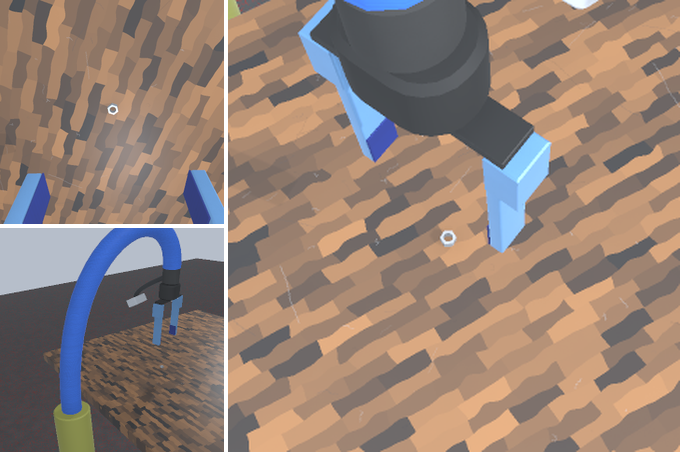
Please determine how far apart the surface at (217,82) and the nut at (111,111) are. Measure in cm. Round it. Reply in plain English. roughly 11cm
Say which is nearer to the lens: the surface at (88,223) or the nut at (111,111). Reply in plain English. The nut at (111,111) is closest.
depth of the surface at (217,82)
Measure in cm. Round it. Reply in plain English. Maybe 19cm.
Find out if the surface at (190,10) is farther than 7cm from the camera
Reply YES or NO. YES.
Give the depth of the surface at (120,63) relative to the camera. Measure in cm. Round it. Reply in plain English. That's 19cm.
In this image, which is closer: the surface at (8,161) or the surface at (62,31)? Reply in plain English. The closer one is the surface at (62,31).
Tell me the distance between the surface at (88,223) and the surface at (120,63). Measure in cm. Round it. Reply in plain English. About 22cm, straight-line.
